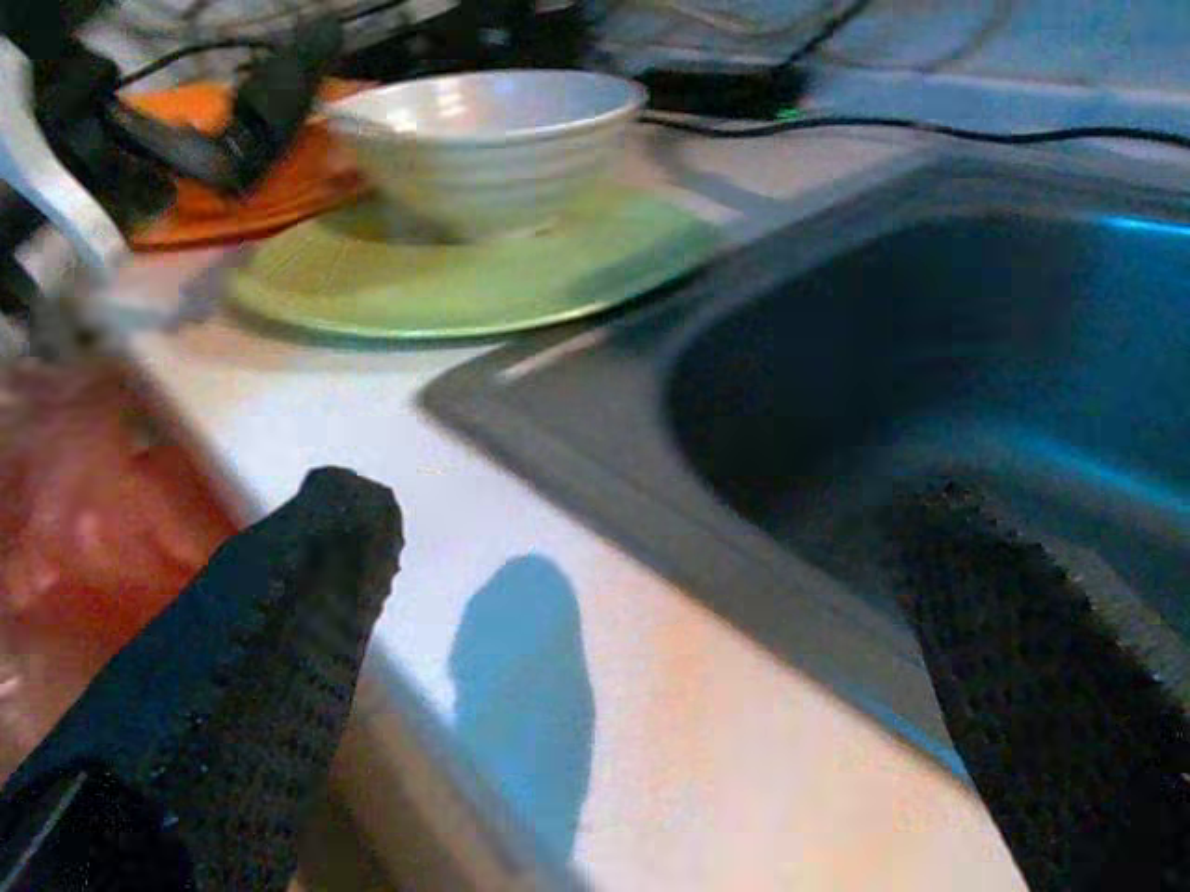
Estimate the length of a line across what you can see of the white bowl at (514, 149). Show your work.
Real span ≈ 12.6 cm
Opposite edges: (360, 167), (622, 138)
Apparent span = √((622 − 360)² + (167 − 138)²) = 264 px
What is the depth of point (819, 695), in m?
0.163
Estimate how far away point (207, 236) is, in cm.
42.3
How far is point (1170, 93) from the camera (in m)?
0.441
